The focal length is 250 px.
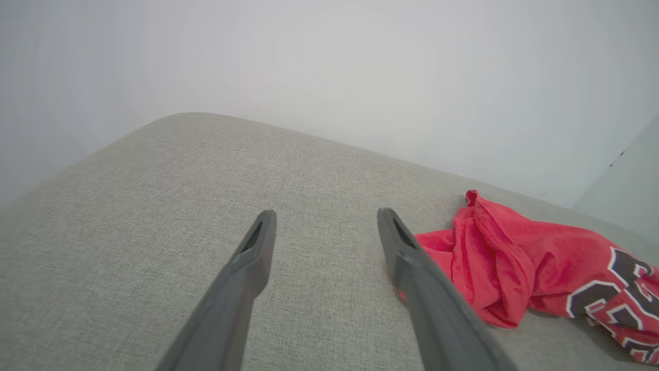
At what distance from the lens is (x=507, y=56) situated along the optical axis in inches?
20.26

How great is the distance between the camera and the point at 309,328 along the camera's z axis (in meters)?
0.186

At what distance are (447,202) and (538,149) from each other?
1.502 feet

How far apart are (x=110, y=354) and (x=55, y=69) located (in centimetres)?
71.9

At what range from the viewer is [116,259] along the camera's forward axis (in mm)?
197

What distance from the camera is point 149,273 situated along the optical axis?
7.59 inches

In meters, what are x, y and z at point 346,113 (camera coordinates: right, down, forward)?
(0.044, -0.153, 0.604)

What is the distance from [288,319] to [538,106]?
69.2cm

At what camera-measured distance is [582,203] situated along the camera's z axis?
0.735 meters

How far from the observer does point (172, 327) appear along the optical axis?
0.168 metres

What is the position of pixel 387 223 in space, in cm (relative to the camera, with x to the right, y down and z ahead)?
(2.2, 1.6, 9.2)

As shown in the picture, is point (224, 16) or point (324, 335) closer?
point (324, 335)

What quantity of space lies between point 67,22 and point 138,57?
163 mm

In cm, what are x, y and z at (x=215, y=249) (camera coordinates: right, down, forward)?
(-9.8, 6.2, 22.0)

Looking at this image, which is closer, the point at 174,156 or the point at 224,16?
the point at 174,156

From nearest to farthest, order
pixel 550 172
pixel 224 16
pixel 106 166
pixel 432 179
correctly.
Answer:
pixel 106 166 < pixel 432 179 < pixel 224 16 < pixel 550 172

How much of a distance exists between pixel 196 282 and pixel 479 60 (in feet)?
2.055

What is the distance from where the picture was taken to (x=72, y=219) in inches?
8.68

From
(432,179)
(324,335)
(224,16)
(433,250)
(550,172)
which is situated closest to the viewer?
(324,335)

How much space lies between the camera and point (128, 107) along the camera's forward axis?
2.152 feet

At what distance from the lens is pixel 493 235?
0.238 m

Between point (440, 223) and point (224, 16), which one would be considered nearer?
point (440, 223)

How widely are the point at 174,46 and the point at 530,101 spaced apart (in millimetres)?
814
